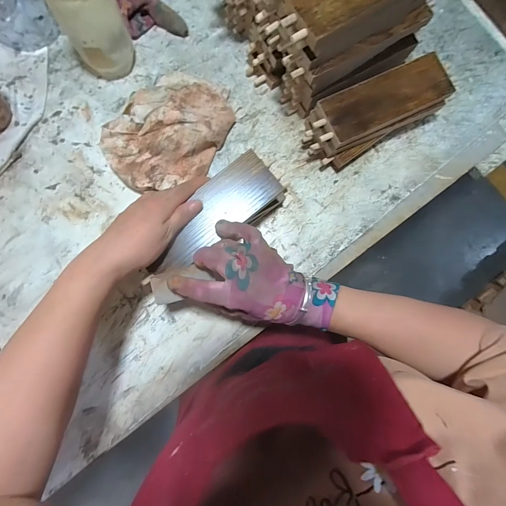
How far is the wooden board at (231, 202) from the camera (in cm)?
33.3
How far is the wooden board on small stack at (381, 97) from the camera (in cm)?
38.5
